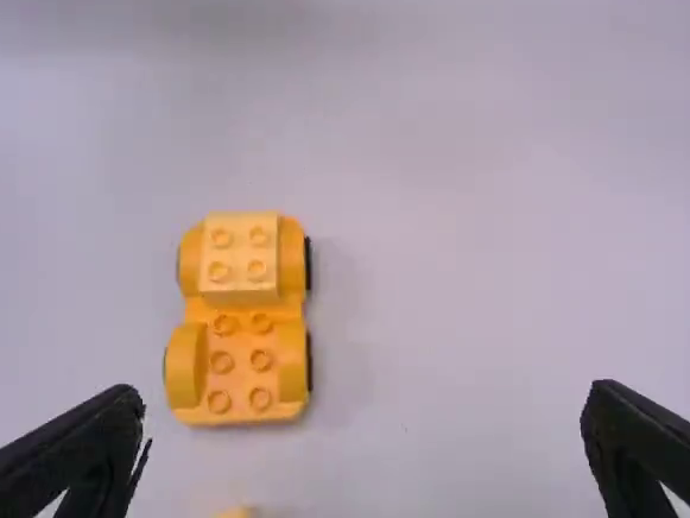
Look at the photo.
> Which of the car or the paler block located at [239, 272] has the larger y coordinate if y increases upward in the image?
The paler block.
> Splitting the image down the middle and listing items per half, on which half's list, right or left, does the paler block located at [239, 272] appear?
Left.
